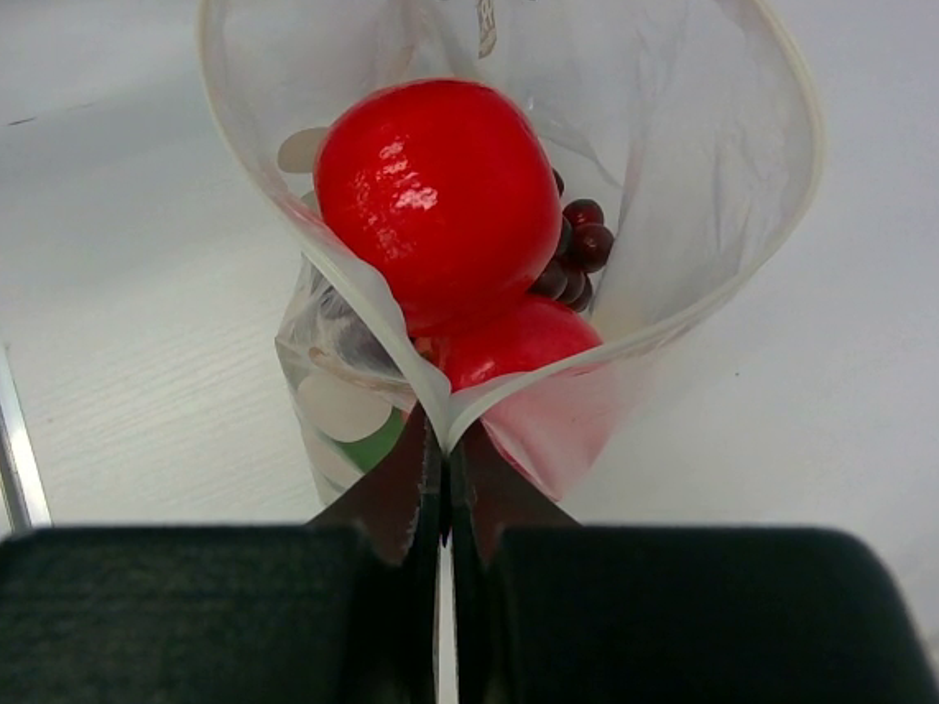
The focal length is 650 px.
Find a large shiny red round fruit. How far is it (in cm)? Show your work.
Location: (433, 175)
Endpoints: (370, 98), (520, 296)
Apparent size = √((520 - 370)² + (296 - 98)²) = 248 px
Actual size ≈ 7.2 cm
Distance from the camera = focal length × actual size / apparent size = 650 × 7.2 / 248 = 18.9 cm
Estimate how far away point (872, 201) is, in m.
0.429
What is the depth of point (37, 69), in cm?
39.8
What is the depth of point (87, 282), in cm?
36.2
